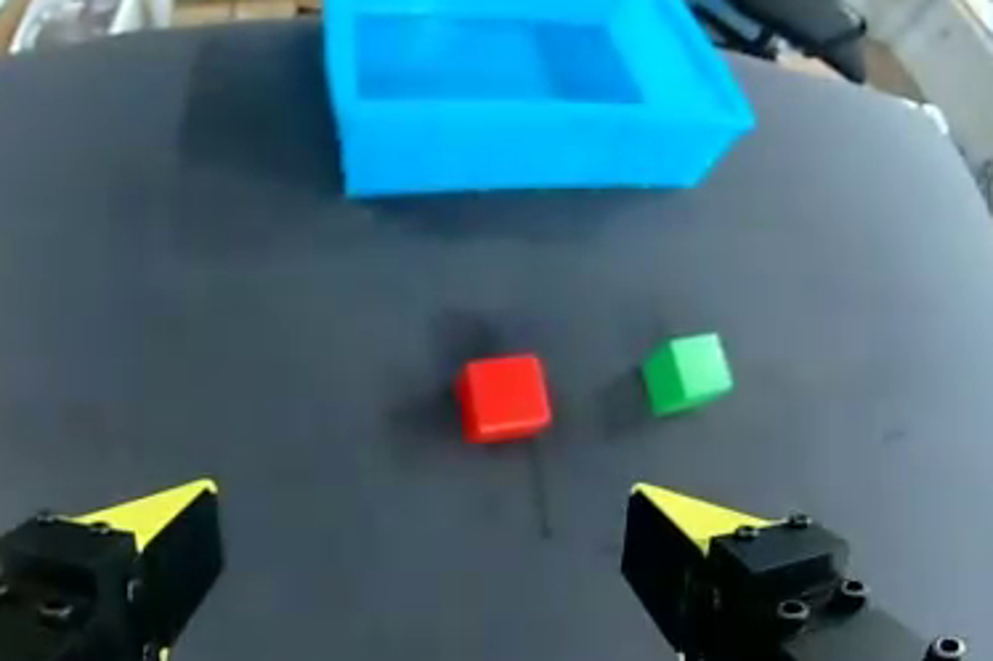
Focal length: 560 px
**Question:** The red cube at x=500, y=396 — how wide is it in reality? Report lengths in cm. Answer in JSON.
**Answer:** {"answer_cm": 3.7}

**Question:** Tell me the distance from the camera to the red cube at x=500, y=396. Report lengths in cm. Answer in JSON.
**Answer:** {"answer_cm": 22.4}

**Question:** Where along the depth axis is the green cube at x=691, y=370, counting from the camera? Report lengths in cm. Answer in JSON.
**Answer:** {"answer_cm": 24.1}

